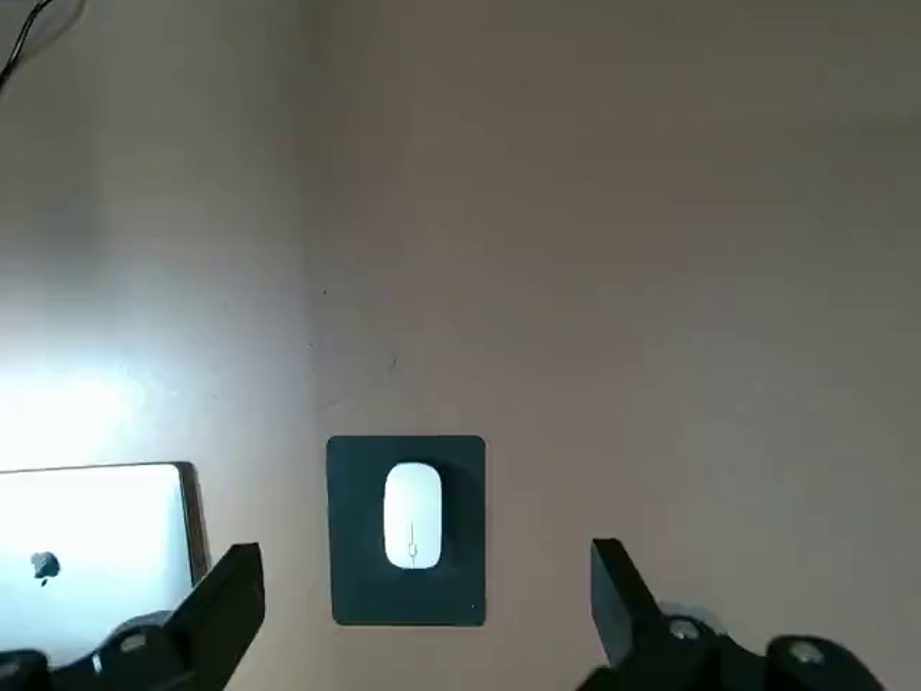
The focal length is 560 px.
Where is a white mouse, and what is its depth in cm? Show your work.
Location: (413, 482)
Endpoints: (413, 462), (413, 567)
Size in pixels = 567 - 462 = 105 px
Actual size: about 11.0 cm
Depth = focal length * actual size / size in pixels = 560 * 11.0 / 105 = 58.7 cm
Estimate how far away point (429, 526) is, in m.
0.56
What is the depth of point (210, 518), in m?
0.59
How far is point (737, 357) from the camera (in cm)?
55.7
